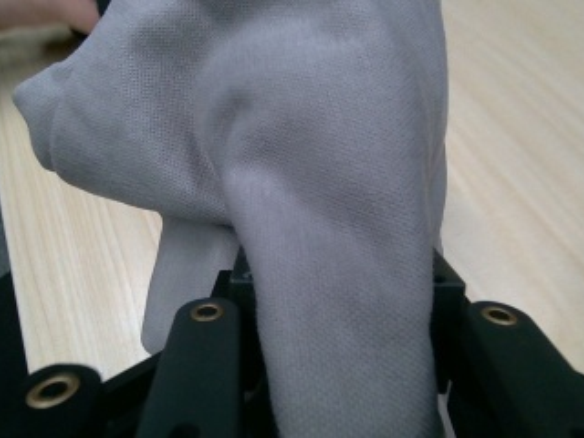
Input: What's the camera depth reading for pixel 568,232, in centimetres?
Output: 22.7
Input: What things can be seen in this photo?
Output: A piece of grey fabric, a black gripper with brass-coloured fittings, a light wood-grain surface and part of a person's hand or arm at the top left are in view.
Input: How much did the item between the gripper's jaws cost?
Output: I can't tell its price from the photo.
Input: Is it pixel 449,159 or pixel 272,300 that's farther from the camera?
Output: pixel 449,159
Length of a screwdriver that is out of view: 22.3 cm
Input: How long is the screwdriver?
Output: The screwdriver is 22.3 cm long.
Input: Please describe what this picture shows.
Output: A black gripper is holding a bunched piece of grey fabric over a light wood-grain surface.
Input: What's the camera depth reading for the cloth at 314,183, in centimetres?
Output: 7.0
